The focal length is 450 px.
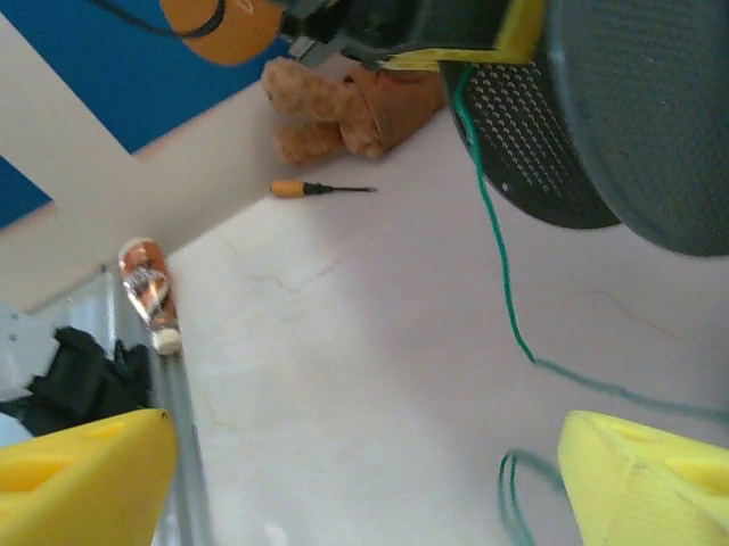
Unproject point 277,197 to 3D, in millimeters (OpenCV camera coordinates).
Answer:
(-125, -112, 662)

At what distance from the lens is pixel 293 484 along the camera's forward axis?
1.296ft

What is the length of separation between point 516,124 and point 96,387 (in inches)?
16.74

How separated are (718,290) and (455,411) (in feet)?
0.796

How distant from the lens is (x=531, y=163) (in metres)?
0.199

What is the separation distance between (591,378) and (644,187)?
26.3 centimetres

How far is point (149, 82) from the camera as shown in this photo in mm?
569

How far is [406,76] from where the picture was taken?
0.577m

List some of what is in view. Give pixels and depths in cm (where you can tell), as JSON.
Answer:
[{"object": "green cable", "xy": [505, 261]}, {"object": "table", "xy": [343, 340], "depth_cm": 46.9}]

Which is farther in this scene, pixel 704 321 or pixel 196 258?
pixel 196 258

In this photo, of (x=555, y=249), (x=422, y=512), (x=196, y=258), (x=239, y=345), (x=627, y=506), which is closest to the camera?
(x=627, y=506)

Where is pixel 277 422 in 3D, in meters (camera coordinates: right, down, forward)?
(-0.083, 0.147, 0.437)

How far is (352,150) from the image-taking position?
623 millimetres

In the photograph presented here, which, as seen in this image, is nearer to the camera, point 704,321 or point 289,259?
point 704,321

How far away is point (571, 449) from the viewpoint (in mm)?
90

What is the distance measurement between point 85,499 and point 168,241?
0.718m

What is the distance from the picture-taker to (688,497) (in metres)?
0.061

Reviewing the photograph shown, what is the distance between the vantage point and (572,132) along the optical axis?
0.138m
